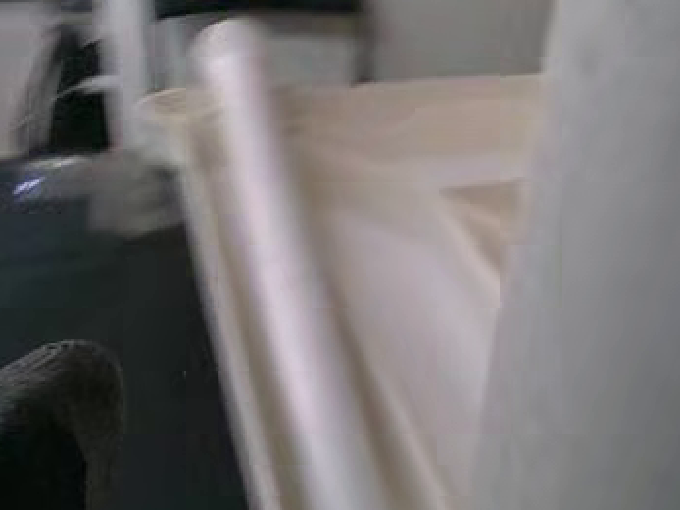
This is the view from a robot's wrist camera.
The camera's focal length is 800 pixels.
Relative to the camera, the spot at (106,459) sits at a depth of 0.09m.
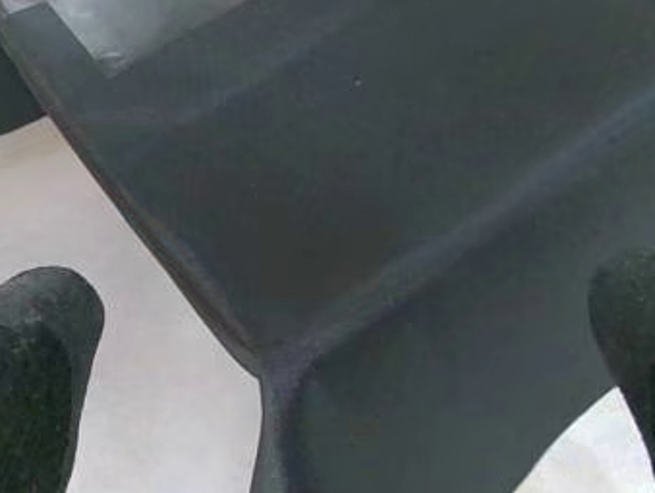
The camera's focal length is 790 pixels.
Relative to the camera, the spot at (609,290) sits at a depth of 0.10m.
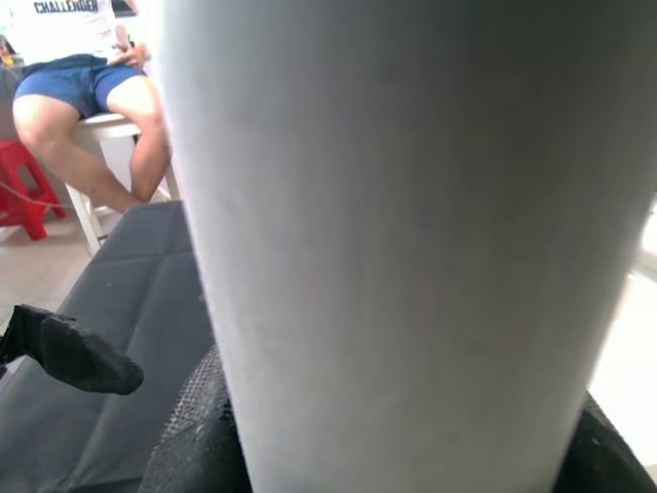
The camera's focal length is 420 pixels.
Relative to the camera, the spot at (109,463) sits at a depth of 0.30m.
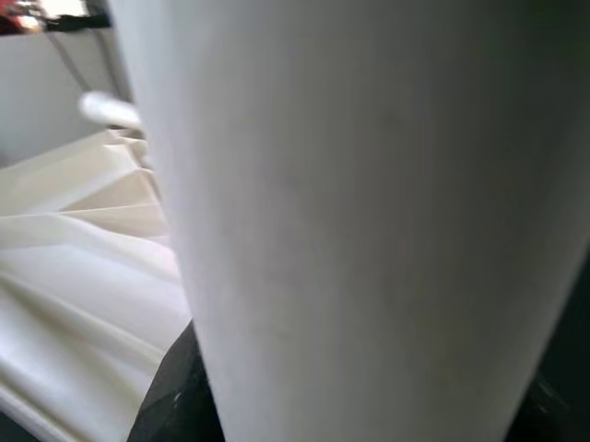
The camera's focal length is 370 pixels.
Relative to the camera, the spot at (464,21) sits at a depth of 0.04m.
